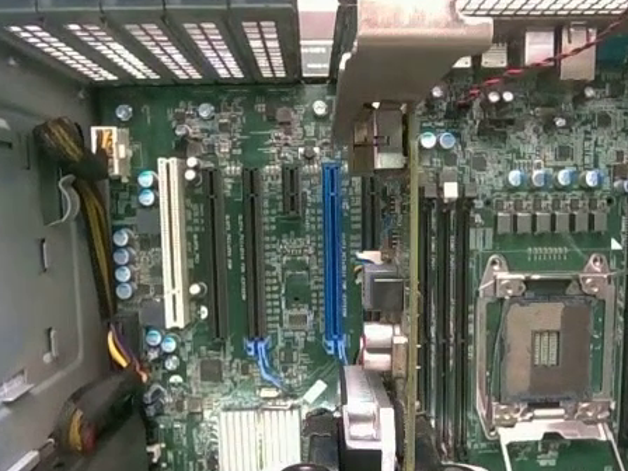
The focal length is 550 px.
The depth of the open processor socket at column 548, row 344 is 295 mm.
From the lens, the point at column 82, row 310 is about 271 mm away.
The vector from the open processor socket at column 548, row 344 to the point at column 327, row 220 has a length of 139 mm.
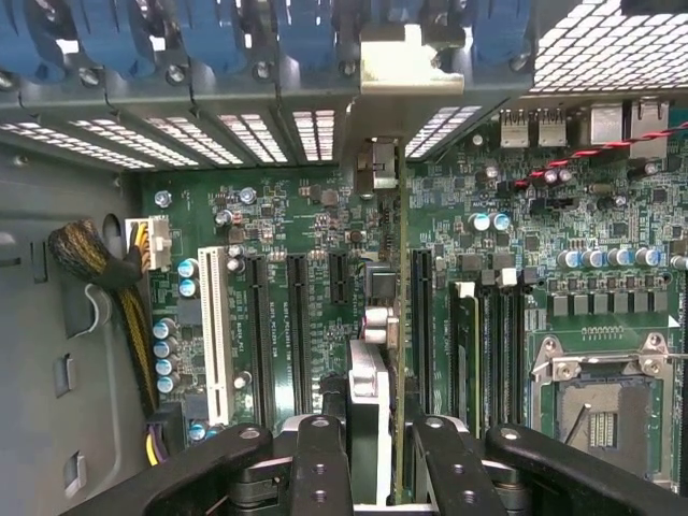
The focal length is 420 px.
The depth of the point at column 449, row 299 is 216 mm.
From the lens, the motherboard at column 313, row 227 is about 212 mm away.
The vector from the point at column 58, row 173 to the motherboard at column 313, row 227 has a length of 108 mm.
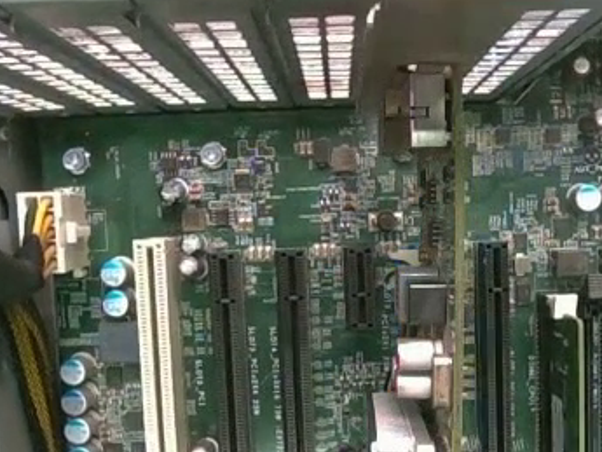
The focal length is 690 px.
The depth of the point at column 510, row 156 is 211 mm.
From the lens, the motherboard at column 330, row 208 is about 215 mm away.
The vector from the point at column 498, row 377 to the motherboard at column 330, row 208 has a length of 74 mm.
